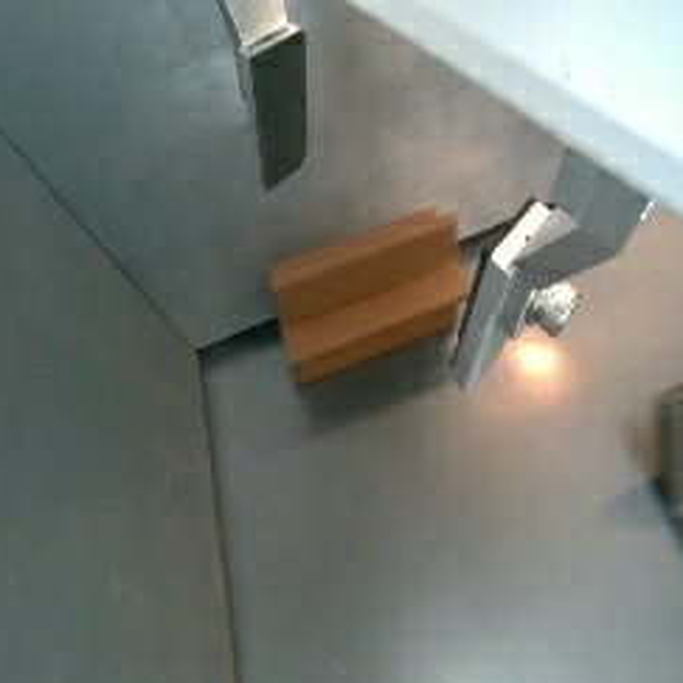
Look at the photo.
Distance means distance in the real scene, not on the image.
> Between the point at (434, 184) and the point at (496, 113), what's the distance? Reply in plain English.
About 5.2 centimeters apart.
> How far away from the viewer does the point at (431, 383) sit? Reply in plain English.
Its depth is about 24.8 centimeters.
> Which one is closer up, the point at (479, 248) or the point at (442, 493)? Reply in plain English.
The point at (442, 493), by the look of it.
> From the camera's point of view, how much farther is the point at (496, 113) than the point at (482, 673)? Reply in plain English.
9.0 centimeters.
> Where along the depth axis is the point at (456, 195), counting from the camera? Reply in plain English.
That's 27.5 centimeters.
